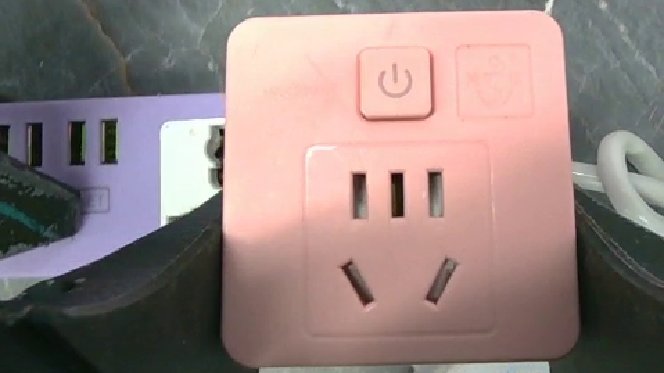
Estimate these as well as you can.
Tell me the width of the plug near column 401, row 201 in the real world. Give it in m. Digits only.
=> 0.057
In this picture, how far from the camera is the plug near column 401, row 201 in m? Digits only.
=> 0.099
